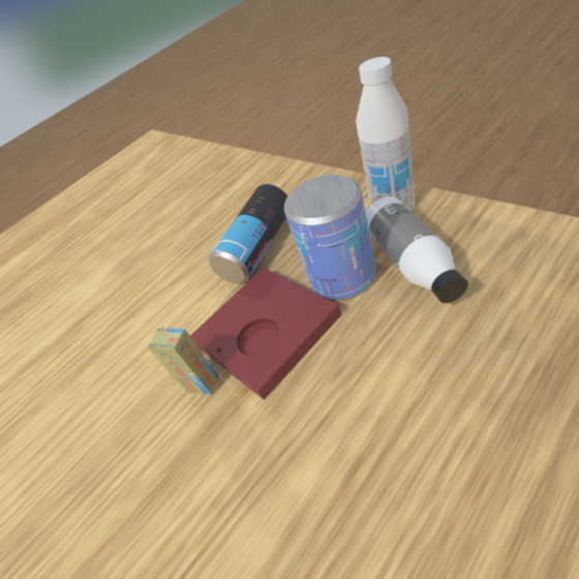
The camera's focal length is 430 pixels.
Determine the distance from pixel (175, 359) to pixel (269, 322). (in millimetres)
107
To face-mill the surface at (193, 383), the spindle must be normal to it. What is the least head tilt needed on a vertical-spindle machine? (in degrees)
90
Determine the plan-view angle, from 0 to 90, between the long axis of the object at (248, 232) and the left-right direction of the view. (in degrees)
66
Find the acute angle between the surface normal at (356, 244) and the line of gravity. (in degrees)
90
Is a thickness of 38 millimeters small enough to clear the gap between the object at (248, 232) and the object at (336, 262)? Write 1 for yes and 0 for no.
1
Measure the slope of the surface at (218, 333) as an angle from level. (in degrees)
0
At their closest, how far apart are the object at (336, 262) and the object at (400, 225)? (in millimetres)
10
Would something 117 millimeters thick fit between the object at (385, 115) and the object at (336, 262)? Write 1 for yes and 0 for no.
0
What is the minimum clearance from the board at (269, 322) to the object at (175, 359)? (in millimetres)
8
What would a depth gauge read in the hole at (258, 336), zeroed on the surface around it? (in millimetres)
6
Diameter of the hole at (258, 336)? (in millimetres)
46
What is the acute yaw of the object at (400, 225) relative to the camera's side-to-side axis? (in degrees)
71
